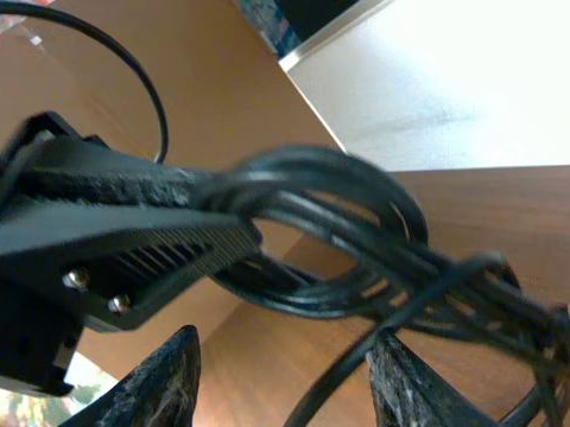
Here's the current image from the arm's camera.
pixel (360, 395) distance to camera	54.3 cm
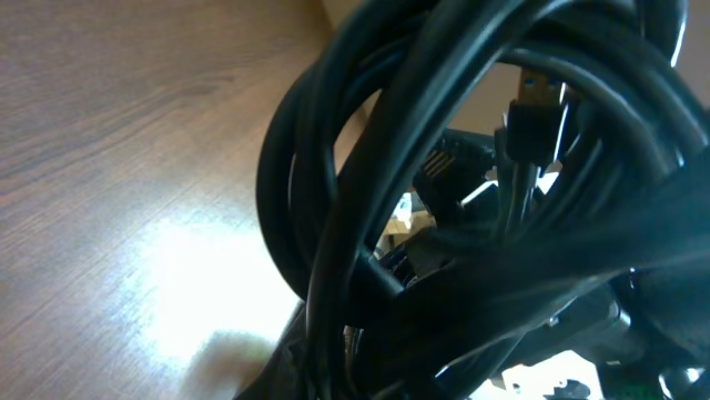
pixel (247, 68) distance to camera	48.9 cm
